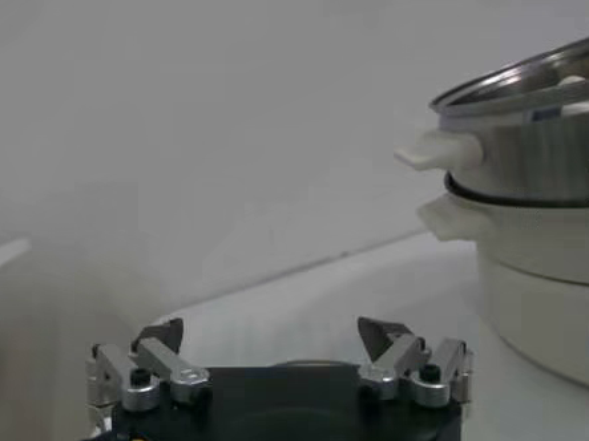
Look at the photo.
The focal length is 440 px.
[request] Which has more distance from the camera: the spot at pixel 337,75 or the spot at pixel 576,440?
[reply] The spot at pixel 337,75
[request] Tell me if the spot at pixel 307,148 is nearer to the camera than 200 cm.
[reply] Yes
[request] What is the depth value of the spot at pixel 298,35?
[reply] Approx. 63.7 cm
